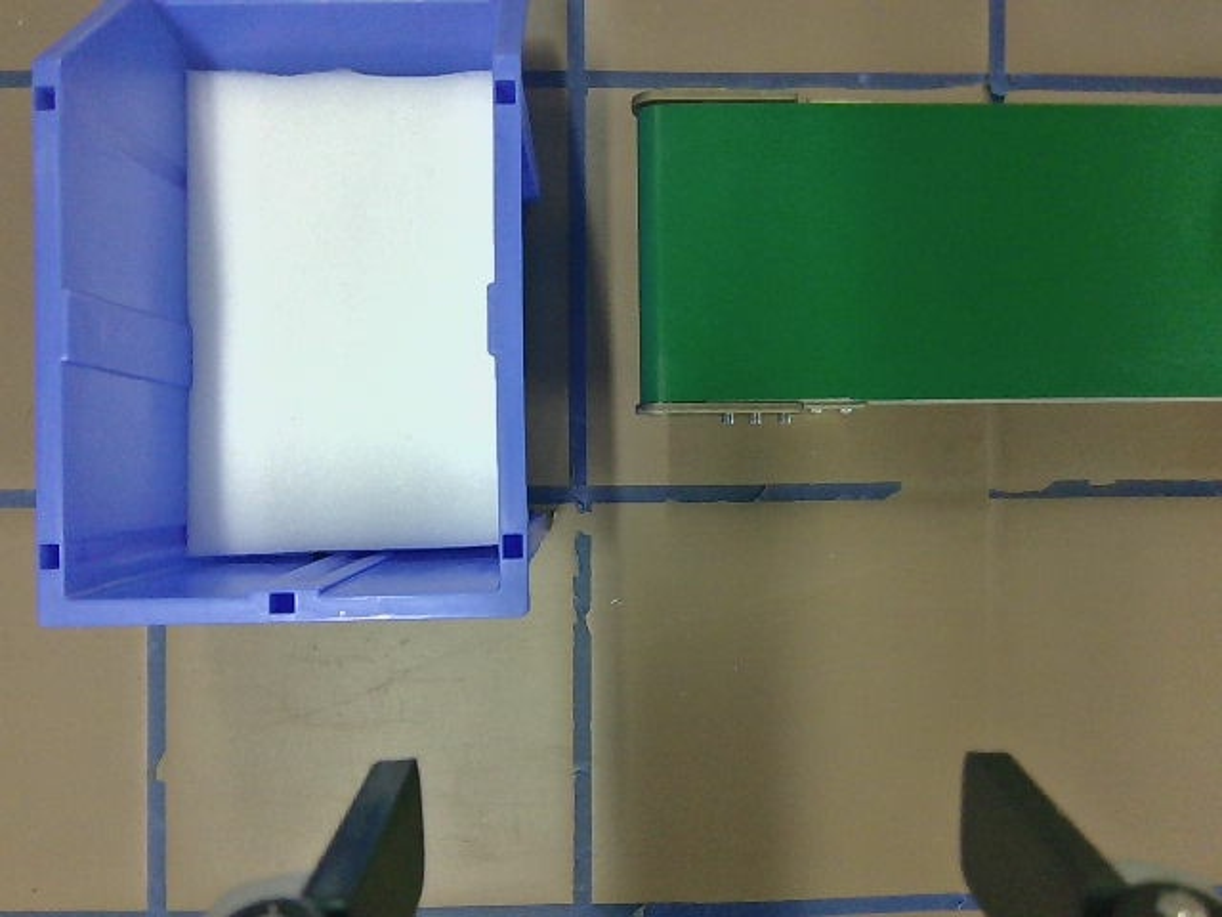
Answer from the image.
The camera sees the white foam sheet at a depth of 47.0 cm.
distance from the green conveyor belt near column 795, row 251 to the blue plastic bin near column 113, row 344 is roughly 32.0 cm
